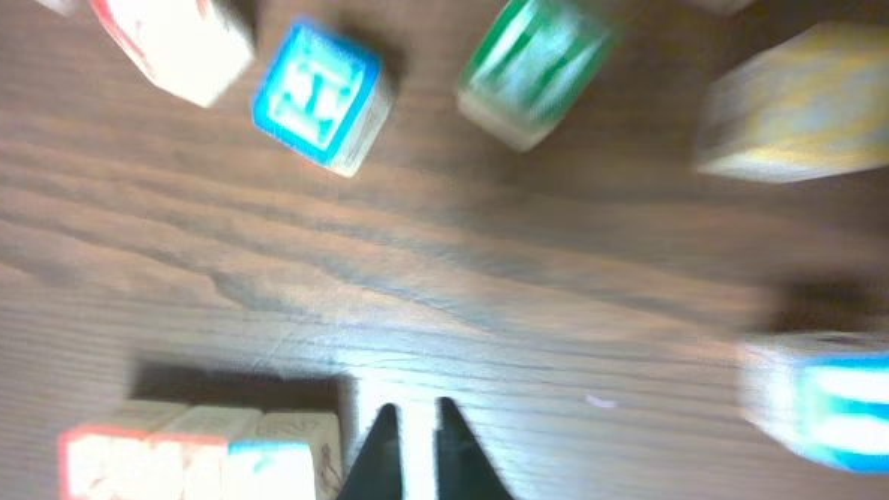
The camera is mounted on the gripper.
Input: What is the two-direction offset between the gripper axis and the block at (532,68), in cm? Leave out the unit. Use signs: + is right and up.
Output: 3.6, 6.5
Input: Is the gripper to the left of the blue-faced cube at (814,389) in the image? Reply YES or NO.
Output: YES.
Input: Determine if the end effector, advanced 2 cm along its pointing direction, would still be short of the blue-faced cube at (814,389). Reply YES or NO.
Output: YES.
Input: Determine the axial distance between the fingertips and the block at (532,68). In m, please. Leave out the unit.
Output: 0.080
